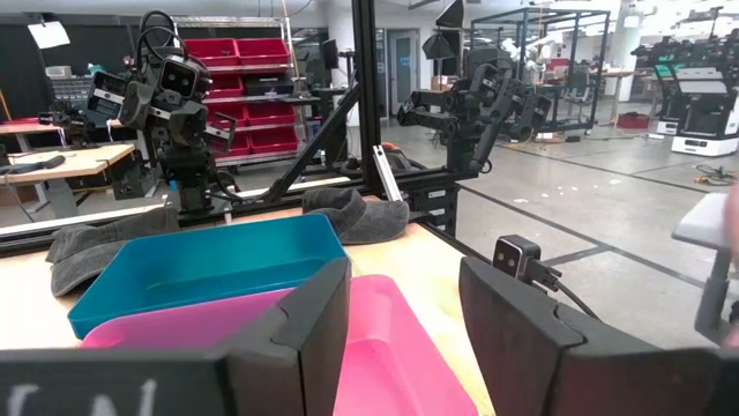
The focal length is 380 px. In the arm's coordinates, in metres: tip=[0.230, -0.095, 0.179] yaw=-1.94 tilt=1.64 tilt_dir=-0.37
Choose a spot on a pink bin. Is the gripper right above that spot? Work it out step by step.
Pink bin: at (398, 381)
Spot straight below the gripper: below the picture
Offset right in the picture: about 0.006 m
Offset up in the picture: about 0.170 m
Picture right, in the arm's axes = (cos(yaw), sin(yaw)) = (cos(-1.94), sin(-1.94)) = (-0.361, -0.933)
Picture up, in the arm's axes = (-sin(yaw), cos(yaw)) = (0.933, -0.361)
Move = offset right * picture right + offset up * picture up = 0.006 * (-0.361, -0.933) + 0.170 * (0.933, -0.361) = (0.156, -0.067) m
Target = tip + move = (0.230, -0.095) + (0.156, -0.067) = (0.386, -0.162) m
Length of the move = sqrt(0.156^2 + (-0.067)^2) = 0.170 m
Lined up (within 0.02 m)? 0.170 >= 0.02, so no
